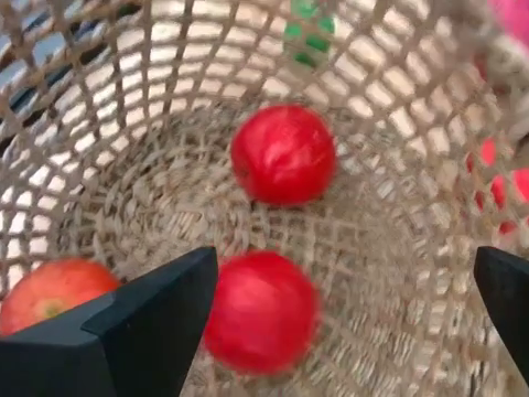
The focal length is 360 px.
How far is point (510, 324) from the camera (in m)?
0.09
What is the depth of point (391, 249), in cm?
31.0
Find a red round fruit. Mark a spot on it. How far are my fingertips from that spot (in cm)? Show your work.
Where the fingertips would meet: at (346, 264), depth ≈ 11.0 cm
Red round fruit: at (282, 149), depth ≈ 25.0 cm
Ahead = object depth - fingertip depth = 25.0 - 11.0 = 14.0 cm
Right of the fingertips ≈ -3.2 cm
Down from the fingertips ≈ -5.6 cm
Straight-line distance = sqrt(ahead^2 + right^2 + down^2) = sqrt(14.0^2 + (-3.2)^2 + (-5.6)^2) = 15.4 cm
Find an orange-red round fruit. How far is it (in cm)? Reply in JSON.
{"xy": [69, 281], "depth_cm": 22.8}
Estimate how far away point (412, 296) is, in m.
0.30
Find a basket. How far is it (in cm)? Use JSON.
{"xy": [114, 87], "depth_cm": 27.7}
